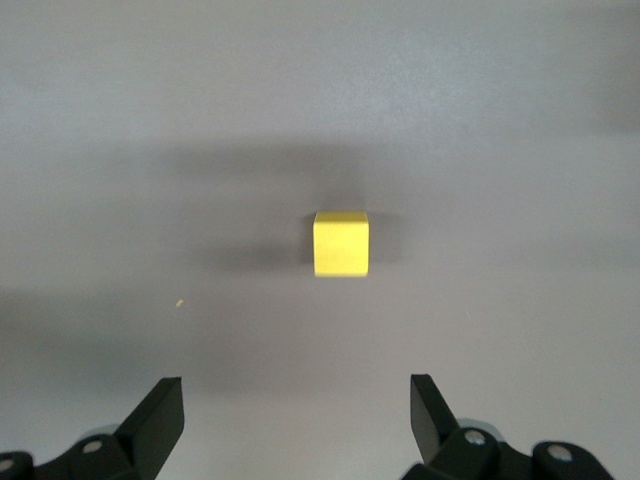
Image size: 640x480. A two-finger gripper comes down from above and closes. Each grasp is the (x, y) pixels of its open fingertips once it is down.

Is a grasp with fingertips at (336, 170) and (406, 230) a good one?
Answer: No

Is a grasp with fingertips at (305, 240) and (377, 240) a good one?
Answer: Yes

